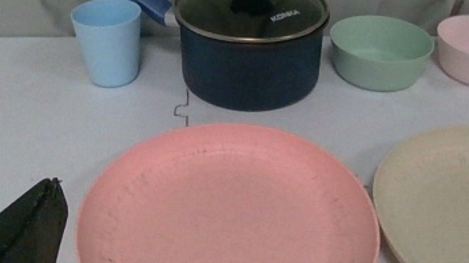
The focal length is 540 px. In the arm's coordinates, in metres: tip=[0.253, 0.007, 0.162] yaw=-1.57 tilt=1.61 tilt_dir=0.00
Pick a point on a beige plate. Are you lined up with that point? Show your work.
Beige plate: at (462, 210)
Spot straight below the gripper: below the image
Error right in the image ≈ 0.195 m
Error up in the image ≈ 0.252 m
Image right, in the arm's axes = (cos(yaw), sin(yaw)) = (cos(-1.57), sin(-1.57)) = (0.001, -1.000)
Image up, in the arm's axes = (-sin(yaw), cos(yaw)) = (1.000, 0.001)
Move = error right × image right + error up × image up = 0.195 × (0.001, -1.000) + 0.252 × (1.000, 0.001) = (0.252, -0.195) m
New position = tip + move = (0.253, 0.007) + (0.252, -0.195) = (0.505, -0.188) m
Distance to move = √(0.252² + (-0.195)²) = 0.319 m
Lined up (within 0.02 m)? 0.319 ≥ 0.02, so no
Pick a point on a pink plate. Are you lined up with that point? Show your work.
Pink plate: at (226, 238)
Spot straight below the gripper: below the image
Error right in the image ≈ 0.001 m
Error up in the image ≈ 0.231 m
Image right, in the arm's axes = (cos(yaw), sin(yaw)) = (cos(-1.57), sin(-1.57)) = (0.001, -1.000)
Image up, in the arm's axes = (-sin(yaw), cos(yaw)) = (1.000, 0.001)
Move = error right × image right + error up × image up = 0.001 × (0.001, -1.000) + 0.231 × (1.000, 0.001) = (0.231, -0.001) m
New position = tip + move = (0.253, 0.007) + (0.231, -0.001) = (0.484, 0.006) m
Distance to move = √(0.231² + (-0.001)²) = 0.231 m
Lined up (within 0.02 m)? 0.231 ≥ 0.02, so no
